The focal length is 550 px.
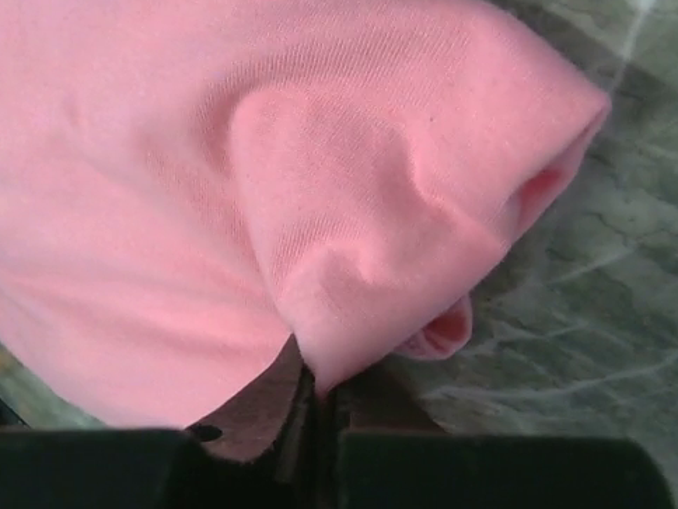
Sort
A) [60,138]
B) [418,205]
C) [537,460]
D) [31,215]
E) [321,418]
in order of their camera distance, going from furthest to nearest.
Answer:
[31,215], [60,138], [418,205], [321,418], [537,460]

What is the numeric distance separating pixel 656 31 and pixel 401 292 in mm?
59

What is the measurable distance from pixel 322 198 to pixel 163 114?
0.045 m

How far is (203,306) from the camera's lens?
0.165 meters

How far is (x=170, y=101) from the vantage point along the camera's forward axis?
121 mm

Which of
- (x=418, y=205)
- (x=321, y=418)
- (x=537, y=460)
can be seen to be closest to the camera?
(x=537, y=460)

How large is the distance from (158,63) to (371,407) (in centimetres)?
8.7

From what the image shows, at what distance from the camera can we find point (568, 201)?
0.100 meters

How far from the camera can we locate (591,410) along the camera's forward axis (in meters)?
0.121

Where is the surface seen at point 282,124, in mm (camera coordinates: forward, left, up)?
(109, 11, 26)

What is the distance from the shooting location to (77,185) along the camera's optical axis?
0.552 feet

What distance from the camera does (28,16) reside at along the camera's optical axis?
147mm

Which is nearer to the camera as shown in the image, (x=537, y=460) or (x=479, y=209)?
(x=537, y=460)

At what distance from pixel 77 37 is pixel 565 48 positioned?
115 millimetres

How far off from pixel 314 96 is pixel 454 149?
0.095 ft

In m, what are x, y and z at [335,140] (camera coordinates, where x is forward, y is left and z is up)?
(0.103, 0.001, 0.021)

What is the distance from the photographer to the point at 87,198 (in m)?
0.168

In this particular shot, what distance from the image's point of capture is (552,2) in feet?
0.279

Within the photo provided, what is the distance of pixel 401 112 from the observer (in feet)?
0.316

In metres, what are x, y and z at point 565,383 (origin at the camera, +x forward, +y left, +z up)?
(0.122, -0.051, -0.029)

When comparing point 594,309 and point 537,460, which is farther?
point 594,309

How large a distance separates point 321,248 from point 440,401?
6.4 cm
